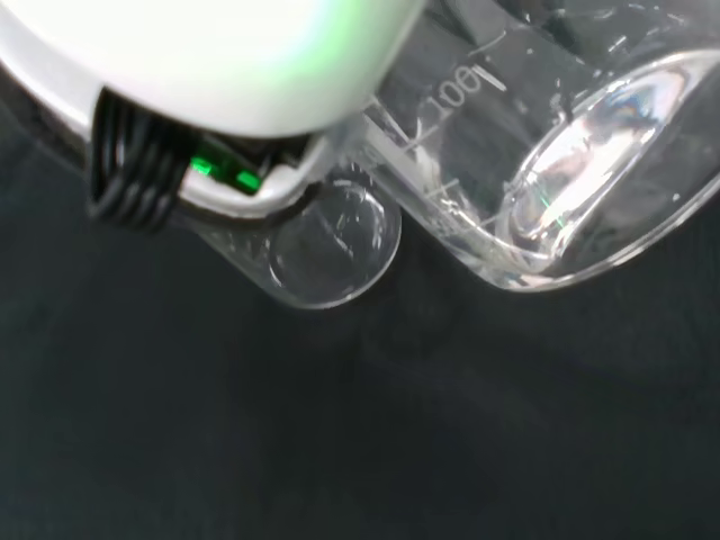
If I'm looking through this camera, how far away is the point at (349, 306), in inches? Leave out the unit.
10.1
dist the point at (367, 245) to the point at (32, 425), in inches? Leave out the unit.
6.2
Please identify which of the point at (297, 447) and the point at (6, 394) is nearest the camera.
point at (297, 447)
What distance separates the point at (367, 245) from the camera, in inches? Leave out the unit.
10.5
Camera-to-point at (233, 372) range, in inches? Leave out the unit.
10.3
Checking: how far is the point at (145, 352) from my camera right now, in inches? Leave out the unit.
11.1
